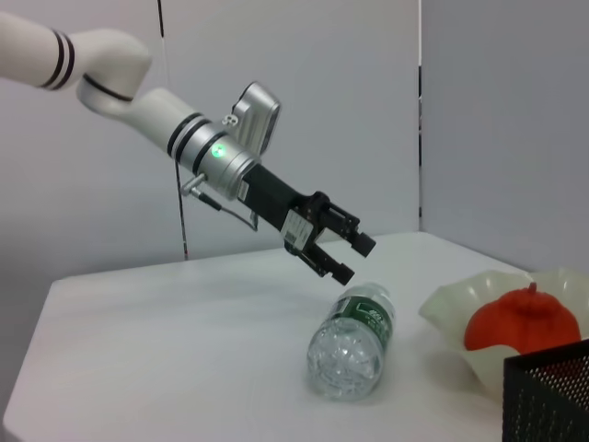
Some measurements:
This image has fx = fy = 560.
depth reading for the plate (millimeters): 487
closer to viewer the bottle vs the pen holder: pen holder
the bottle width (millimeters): 59
